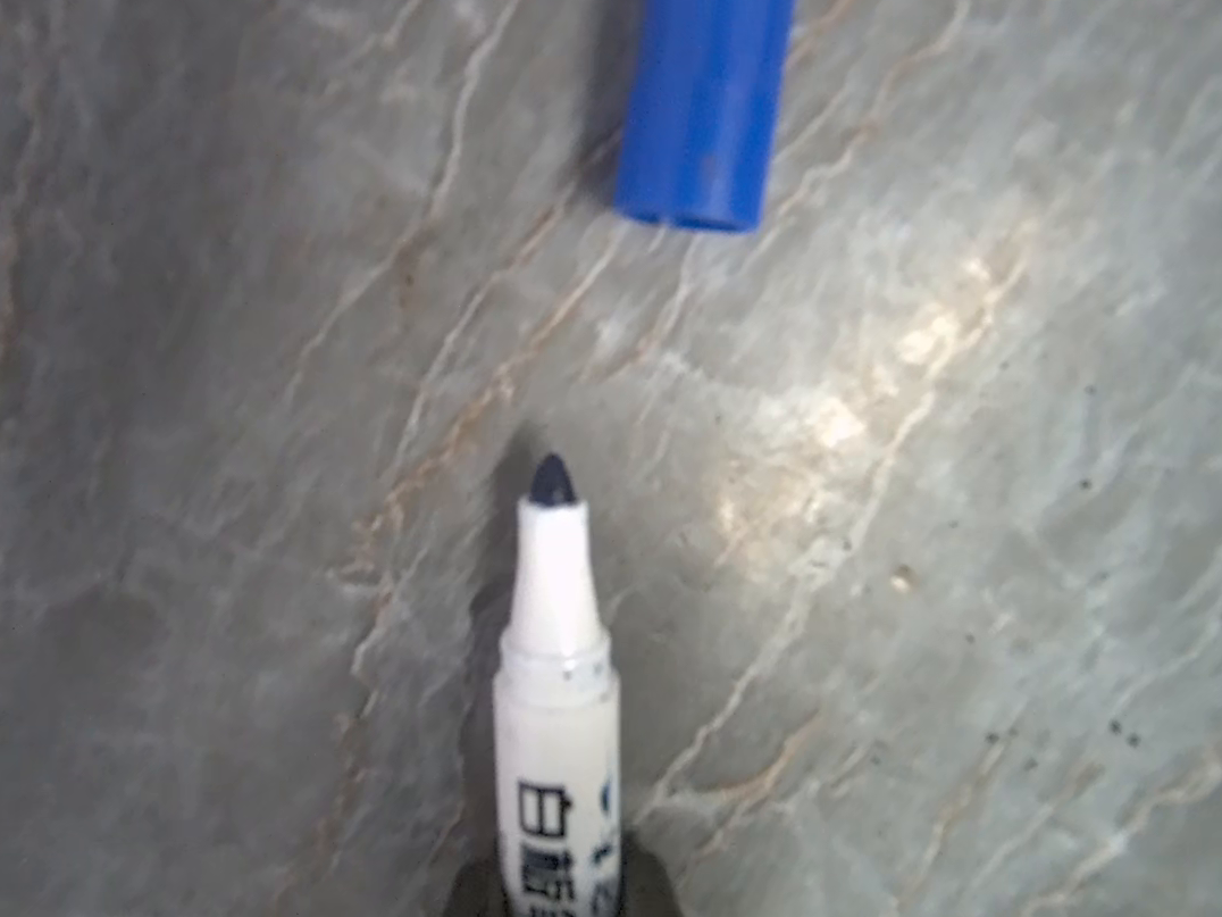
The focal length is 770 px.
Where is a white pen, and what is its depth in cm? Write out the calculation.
Location: (555, 689)
Edges: (498, 810), (618, 809)
Size in the image = sqrt((618 - 498)^2 + (810 - 809)^2) = 120 px
Real size ≈ 1.3 cm
Depth = focal length * real size / size in the image = 770 * 1.3 / 120 = 8.3 cm
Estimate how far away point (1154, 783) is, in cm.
9.6
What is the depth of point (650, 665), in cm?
9.0
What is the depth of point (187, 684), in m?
0.090
